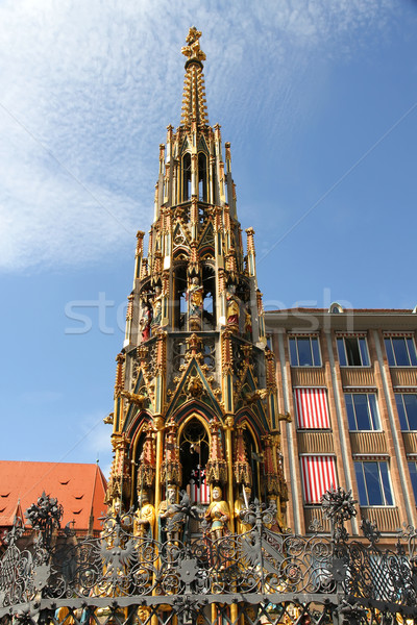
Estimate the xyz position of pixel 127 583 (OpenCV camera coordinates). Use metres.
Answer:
(-1.37, 4.60, 9.85)

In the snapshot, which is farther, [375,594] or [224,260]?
[224,260]

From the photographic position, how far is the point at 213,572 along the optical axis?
961cm

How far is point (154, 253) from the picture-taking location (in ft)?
59.0

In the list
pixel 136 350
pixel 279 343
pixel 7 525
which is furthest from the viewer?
pixel 7 525

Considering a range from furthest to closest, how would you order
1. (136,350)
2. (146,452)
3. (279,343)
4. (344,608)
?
1. (279,343)
2. (136,350)
3. (146,452)
4. (344,608)

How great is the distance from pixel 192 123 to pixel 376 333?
15.5 m

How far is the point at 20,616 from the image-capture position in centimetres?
950

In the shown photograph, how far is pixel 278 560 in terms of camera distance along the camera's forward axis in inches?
393

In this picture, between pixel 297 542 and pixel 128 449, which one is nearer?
pixel 297 542

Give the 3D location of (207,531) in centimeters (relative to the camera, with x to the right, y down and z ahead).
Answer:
(-1, 426, 1130)

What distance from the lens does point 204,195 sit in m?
19.4

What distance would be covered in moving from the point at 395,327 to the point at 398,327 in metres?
0.16

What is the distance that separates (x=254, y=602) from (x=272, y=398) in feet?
24.2

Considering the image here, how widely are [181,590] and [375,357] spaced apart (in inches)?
867

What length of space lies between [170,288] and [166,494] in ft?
20.1

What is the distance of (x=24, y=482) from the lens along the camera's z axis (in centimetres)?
4203

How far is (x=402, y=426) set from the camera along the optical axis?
27.7 metres

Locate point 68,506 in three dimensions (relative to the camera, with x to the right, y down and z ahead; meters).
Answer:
(-9.65, 13.38, 40.00)

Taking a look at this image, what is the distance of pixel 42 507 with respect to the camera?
407 inches

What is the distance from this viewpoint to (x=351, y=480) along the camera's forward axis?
84.6 feet

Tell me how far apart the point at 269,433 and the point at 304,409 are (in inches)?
500

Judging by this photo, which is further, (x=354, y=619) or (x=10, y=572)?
(x=10, y=572)
